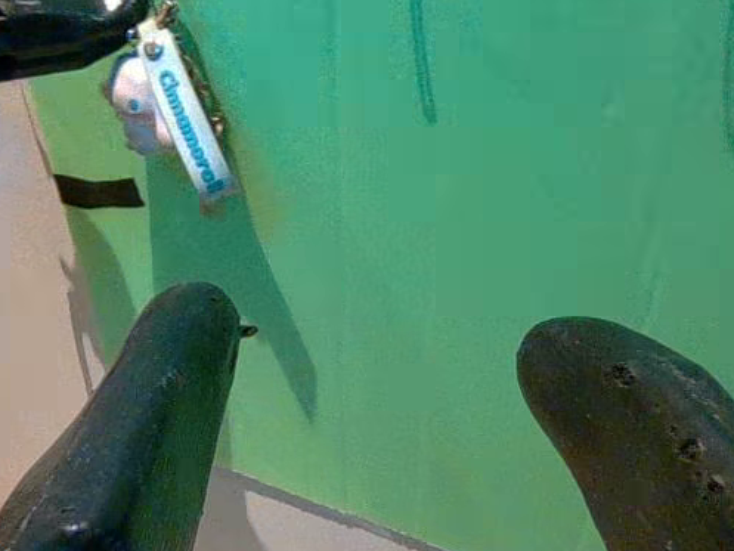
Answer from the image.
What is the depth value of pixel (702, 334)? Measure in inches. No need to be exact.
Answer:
9 inches
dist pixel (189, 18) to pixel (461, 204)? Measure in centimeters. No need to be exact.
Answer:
14 centimeters
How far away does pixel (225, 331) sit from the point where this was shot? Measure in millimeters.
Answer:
94 millimeters
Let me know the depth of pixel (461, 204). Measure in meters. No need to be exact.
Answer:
0.24 meters
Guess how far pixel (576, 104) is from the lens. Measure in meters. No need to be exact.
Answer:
0.20 meters
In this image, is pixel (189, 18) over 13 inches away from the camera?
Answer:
no
